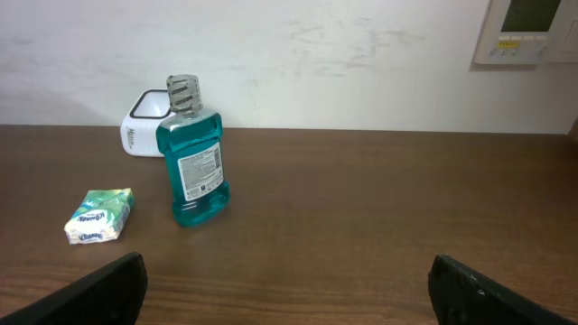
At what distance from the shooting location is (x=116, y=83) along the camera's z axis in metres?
0.601

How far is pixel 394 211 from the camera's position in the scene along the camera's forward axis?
1.275ft

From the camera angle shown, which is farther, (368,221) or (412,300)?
(368,221)

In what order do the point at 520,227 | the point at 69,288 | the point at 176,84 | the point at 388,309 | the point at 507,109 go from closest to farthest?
1. the point at 69,288
2. the point at 388,309
3. the point at 176,84
4. the point at 520,227
5. the point at 507,109

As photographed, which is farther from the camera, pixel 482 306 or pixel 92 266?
pixel 92 266

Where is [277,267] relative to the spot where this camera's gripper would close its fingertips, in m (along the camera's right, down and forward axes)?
(-0.009, 0.077, 0.213)

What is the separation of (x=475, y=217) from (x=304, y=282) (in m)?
0.250

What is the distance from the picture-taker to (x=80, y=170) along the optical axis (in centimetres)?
48.3

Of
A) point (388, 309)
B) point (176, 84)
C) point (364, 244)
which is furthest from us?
point (364, 244)

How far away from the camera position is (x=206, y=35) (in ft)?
1.794

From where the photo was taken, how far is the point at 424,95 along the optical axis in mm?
587

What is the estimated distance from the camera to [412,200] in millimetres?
411

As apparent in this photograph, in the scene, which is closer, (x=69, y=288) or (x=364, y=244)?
(x=69, y=288)

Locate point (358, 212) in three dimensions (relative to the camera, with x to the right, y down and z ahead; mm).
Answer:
(96, 68, 388)

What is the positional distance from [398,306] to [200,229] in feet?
0.762

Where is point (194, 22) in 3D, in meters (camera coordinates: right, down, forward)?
(-0.169, -0.256, 0.536)

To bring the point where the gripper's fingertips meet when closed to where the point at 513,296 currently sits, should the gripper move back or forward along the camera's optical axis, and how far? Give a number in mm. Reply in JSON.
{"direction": "back", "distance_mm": 29}

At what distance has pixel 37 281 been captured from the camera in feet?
0.961

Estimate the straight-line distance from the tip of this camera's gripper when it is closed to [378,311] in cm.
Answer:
21.5

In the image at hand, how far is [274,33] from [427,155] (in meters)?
0.359

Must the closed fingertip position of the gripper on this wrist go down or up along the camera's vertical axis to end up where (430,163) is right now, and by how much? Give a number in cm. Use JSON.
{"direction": "up", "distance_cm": 3.1}

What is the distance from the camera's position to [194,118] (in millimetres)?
316

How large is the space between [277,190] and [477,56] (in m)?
0.454

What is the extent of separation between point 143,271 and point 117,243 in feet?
0.961

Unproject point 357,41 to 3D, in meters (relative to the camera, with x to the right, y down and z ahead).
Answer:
(0.131, -0.222, 0.542)

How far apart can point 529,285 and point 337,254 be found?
0.624 feet

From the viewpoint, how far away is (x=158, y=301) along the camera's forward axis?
273 millimetres
